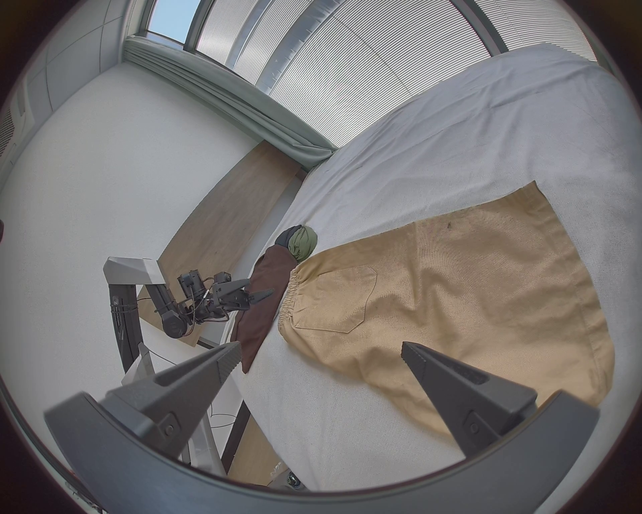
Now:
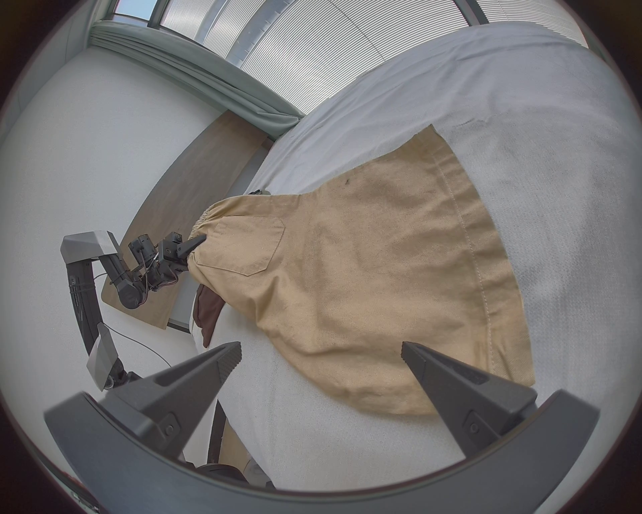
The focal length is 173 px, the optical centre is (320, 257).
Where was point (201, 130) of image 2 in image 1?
[239, 159]
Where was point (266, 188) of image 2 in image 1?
[307, 223]
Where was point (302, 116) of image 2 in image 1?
[335, 150]
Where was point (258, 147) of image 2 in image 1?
[293, 178]
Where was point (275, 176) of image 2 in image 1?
[315, 212]
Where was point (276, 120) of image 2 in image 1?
[310, 153]
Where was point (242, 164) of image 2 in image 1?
[277, 194]
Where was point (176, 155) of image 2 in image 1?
[216, 181]
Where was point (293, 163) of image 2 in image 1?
[336, 202]
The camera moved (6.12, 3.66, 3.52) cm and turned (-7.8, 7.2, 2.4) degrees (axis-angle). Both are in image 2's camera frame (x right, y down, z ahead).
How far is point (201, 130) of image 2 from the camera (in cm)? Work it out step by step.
Same point in image 1: (239, 159)
Lens distortion: too large to triangulate
Estimated depth ≈ 87.3 cm
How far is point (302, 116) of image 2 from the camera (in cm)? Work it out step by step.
Same point in image 1: (335, 150)
Lens distortion: too large to triangulate
Estimated depth ≈ 101.9 cm
